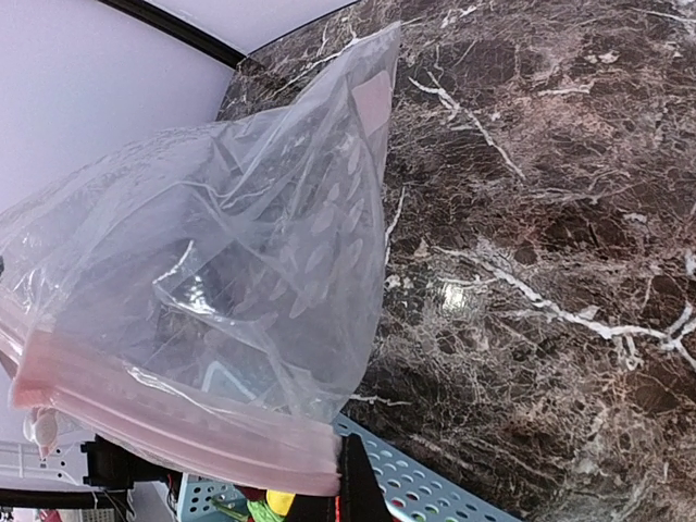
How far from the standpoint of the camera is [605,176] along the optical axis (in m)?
0.199

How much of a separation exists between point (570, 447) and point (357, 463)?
18.5 centimetres

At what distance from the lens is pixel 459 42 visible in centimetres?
30.4

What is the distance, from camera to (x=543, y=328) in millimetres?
212

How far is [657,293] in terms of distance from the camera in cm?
16.4

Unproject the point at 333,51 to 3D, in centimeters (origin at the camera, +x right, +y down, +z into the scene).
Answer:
(-0.6, -28.0, 44.3)

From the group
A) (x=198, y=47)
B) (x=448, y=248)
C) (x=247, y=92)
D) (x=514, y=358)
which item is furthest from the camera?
(x=198, y=47)

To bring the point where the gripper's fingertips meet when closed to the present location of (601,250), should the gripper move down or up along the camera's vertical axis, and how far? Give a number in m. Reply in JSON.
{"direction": "up", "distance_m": 0.059}

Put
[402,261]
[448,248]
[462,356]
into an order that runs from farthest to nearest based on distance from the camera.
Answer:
[402,261] > [448,248] > [462,356]

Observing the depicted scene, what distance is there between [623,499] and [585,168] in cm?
21.6

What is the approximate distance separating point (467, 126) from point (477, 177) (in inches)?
1.98

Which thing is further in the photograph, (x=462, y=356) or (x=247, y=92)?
(x=247, y=92)

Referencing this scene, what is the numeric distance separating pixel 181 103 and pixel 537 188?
2.226 ft

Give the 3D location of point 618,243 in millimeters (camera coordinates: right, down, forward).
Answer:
(175, -12, 188)

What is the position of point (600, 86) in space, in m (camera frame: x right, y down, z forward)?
(0.194, -0.129, 0.206)

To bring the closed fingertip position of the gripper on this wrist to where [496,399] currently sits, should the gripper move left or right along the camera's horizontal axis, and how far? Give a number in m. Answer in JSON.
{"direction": "right", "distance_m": 0.105}

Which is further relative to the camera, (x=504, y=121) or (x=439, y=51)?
(x=439, y=51)

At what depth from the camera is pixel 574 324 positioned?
198 millimetres

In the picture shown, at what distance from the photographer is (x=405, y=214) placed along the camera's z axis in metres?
0.310

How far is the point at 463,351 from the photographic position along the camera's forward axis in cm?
24.7

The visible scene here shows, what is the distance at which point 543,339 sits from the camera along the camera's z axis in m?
0.210

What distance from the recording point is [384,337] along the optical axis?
296 millimetres

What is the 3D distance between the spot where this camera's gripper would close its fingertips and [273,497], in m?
0.213

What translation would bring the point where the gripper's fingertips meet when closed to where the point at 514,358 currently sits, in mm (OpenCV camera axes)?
(116, 11, 127)

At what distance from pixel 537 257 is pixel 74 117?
721 mm

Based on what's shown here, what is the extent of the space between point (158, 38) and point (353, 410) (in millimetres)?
747

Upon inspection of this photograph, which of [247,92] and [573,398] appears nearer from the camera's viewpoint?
[573,398]
